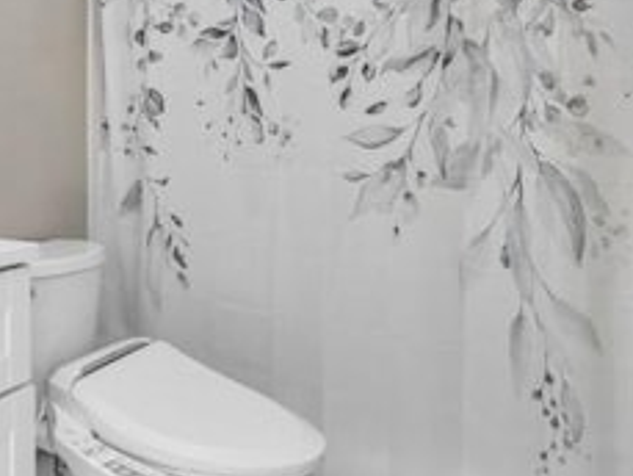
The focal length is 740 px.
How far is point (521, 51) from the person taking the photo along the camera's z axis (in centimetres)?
163

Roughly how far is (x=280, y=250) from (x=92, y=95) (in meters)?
0.66

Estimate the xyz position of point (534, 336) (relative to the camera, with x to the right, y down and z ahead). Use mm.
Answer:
(402, 183, 1700)

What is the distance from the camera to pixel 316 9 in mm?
1724

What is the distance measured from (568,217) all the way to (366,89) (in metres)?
0.46

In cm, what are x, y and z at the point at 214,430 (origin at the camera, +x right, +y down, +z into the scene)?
(-19, 33, 135)

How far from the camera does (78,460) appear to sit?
129 cm

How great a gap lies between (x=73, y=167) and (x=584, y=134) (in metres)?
1.16

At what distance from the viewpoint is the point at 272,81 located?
1778mm

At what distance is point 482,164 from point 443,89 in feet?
0.57

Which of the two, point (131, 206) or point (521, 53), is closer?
point (521, 53)

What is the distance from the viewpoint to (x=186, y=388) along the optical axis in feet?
4.91

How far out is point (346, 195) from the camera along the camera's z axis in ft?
5.80

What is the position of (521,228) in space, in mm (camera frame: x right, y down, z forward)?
(380, -31, 1670)

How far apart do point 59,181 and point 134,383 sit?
649 millimetres

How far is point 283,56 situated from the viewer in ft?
5.78

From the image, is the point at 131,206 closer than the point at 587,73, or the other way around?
the point at 587,73

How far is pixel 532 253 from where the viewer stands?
5.48 feet

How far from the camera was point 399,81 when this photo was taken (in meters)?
1.70

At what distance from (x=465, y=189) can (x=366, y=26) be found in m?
0.41
